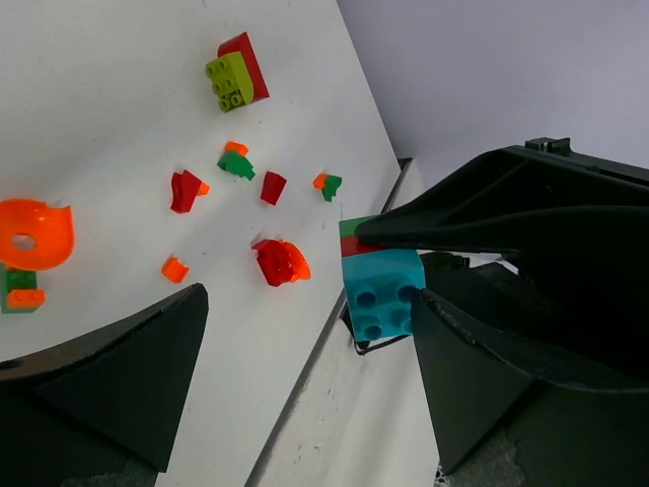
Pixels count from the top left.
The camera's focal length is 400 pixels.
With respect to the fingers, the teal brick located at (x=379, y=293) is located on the right.
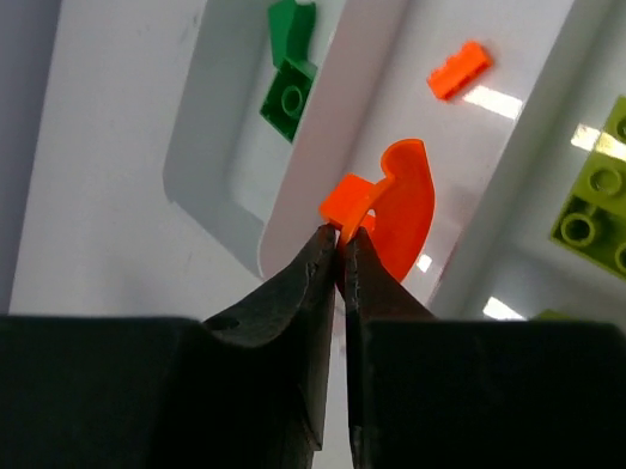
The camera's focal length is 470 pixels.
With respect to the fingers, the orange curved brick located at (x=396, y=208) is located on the right.
